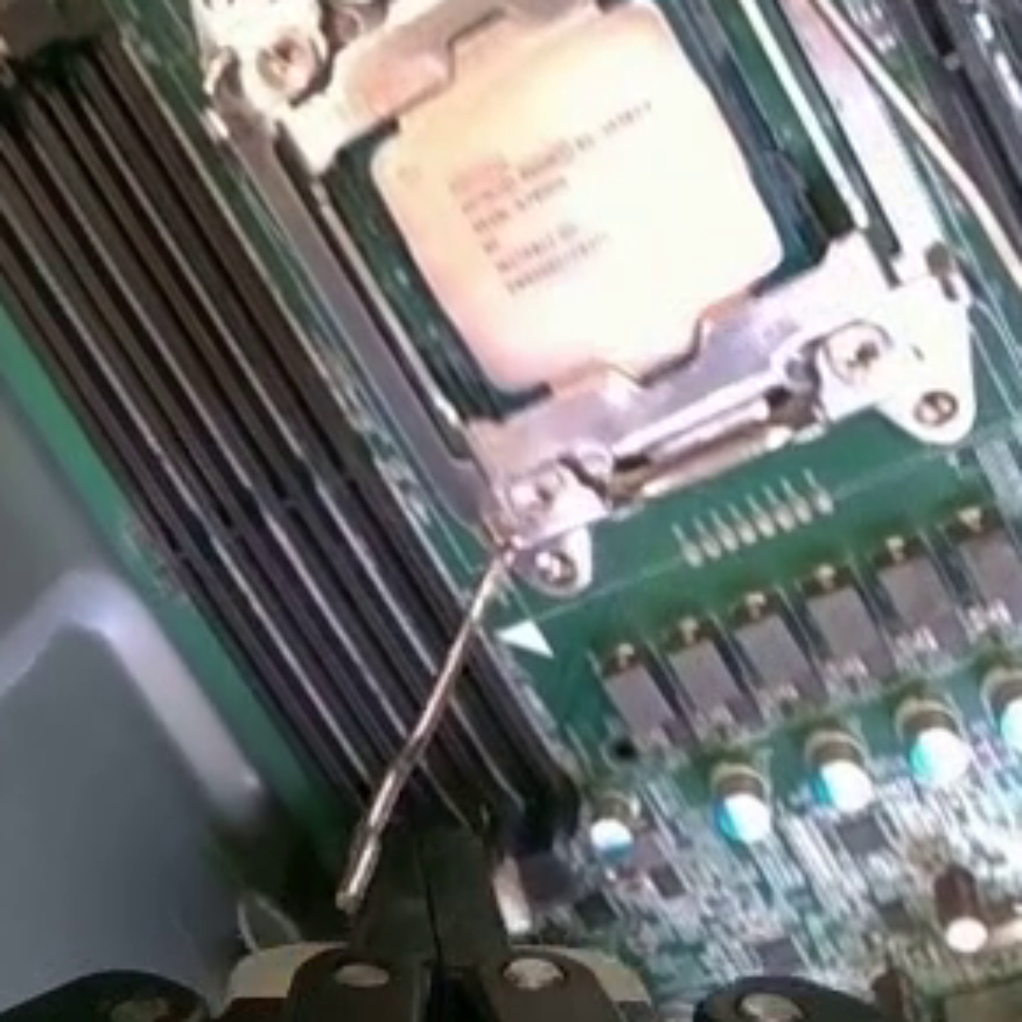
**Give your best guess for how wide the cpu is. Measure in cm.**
About 4 centimetres, judging by the image.

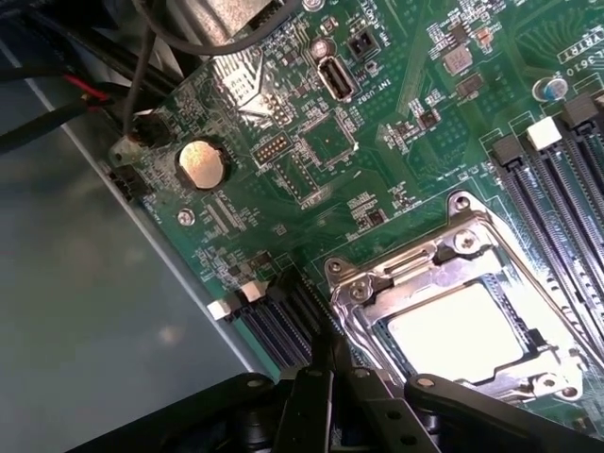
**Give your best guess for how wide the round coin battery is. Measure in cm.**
About 2 centimetres, judging by the image.

